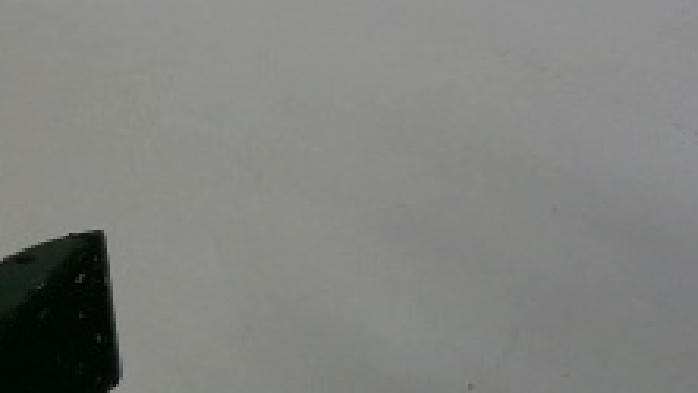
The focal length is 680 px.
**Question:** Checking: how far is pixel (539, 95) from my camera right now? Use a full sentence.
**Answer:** The camera sees pixel (539, 95) at a depth of 19.0 centimetres.

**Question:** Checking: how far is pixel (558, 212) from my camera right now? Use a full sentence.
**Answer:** The camera sees pixel (558, 212) at a depth of 16.4 centimetres.

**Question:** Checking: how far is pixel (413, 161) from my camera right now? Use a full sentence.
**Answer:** The camera sees pixel (413, 161) at a depth of 17.8 centimetres.

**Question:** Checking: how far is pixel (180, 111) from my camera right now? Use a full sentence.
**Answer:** The camera sees pixel (180, 111) at a depth of 19.8 centimetres.

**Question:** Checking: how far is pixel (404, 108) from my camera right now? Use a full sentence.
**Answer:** The camera sees pixel (404, 108) at a depth of 19.1 centimetres.

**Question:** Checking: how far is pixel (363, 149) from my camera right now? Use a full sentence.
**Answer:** The camera sees pixel (363, 149) at a depth of 18.3 centimetres.

